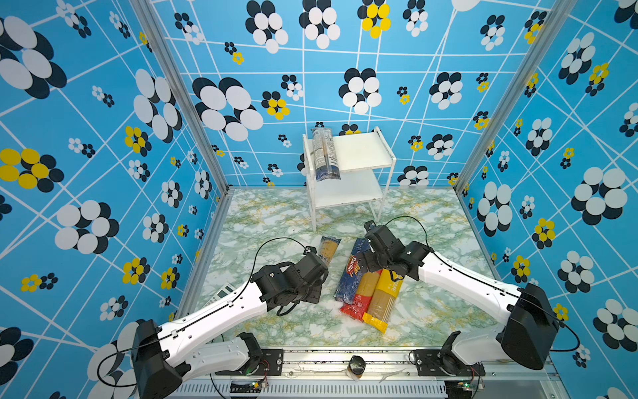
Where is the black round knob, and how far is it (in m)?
(356, 364), 0.658 m
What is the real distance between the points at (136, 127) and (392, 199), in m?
1.007
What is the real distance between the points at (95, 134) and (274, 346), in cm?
75.7
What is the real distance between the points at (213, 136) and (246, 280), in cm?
61.5
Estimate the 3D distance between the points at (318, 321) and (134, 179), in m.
0.713
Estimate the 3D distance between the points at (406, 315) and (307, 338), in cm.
34.4
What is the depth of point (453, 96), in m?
0.910
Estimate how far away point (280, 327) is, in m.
0.821
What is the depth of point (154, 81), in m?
0.771
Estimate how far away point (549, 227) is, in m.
0.761
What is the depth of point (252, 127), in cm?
102.3
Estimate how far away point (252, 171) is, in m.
1.195
